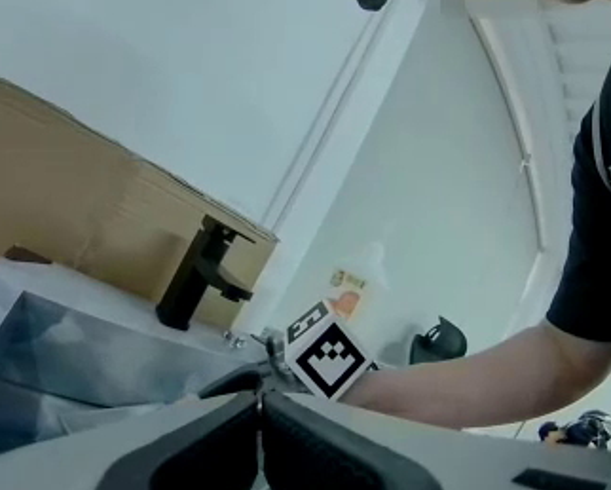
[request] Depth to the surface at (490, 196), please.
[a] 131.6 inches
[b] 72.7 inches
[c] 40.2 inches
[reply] b
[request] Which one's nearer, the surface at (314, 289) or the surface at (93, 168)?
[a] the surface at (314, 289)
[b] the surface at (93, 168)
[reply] b
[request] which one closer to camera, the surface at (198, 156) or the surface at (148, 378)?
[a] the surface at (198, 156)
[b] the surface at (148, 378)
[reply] b
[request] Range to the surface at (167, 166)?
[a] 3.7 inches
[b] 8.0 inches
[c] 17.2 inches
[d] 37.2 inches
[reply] c
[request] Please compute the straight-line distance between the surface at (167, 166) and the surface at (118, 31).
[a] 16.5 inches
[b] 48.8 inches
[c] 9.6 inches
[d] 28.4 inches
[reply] c
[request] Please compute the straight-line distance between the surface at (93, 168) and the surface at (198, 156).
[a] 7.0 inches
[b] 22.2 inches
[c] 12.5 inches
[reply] a
